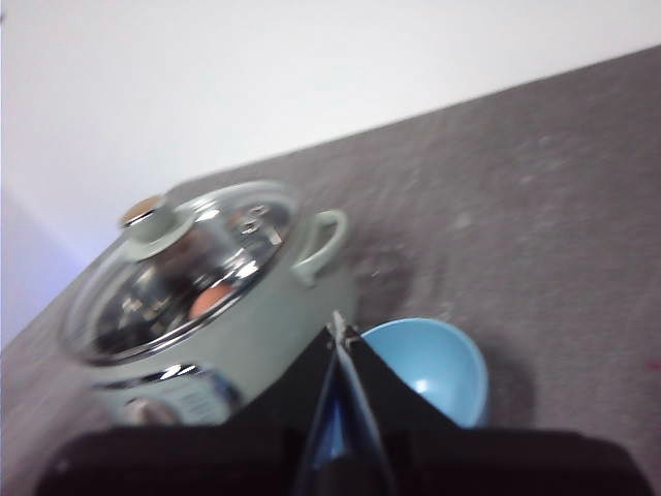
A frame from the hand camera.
If this photo were flipped left to right, which half would the lid appear in, right or left?
right
Which side of the lid is its near side to the gripper, right or left, as the camera sees it?
right
